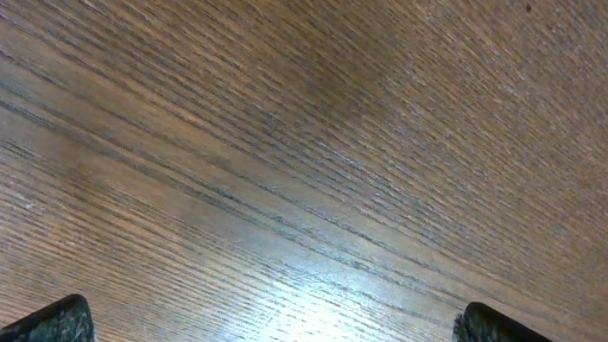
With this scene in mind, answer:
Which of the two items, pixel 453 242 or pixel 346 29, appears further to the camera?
pixel 453 242

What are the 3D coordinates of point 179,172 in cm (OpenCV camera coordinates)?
(-3.7, 0.1, 11.3)

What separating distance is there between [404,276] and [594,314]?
4.24 inches

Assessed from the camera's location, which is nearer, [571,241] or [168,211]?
[168,211]

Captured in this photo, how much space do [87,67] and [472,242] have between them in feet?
0.468

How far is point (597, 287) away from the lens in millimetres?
178

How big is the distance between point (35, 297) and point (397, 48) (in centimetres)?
13.5

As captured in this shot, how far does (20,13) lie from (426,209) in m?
0.133

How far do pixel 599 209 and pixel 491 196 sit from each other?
54mm

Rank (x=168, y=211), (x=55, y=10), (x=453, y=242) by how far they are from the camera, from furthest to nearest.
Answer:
(x=453, y=242), (x=168, y=211), (x=55, y=10)

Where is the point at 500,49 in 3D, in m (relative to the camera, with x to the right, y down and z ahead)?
(0.062, -0.038, 0.125)

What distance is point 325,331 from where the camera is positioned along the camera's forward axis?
14.8 cm

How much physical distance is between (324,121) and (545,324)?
14.7cm

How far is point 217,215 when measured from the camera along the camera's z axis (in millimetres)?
120

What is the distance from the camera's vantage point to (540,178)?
14.8 centimetres

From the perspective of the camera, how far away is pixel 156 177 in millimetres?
112

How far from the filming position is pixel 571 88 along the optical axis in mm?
137

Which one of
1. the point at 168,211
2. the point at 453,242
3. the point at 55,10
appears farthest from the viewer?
the point at 453,242

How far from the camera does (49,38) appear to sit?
9.4cm

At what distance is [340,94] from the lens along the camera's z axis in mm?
117

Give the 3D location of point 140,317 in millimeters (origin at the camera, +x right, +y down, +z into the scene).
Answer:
(-55, 50, 126)

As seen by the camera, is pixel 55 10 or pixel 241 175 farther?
pixel 241 175

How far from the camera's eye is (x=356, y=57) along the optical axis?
0.377 feet
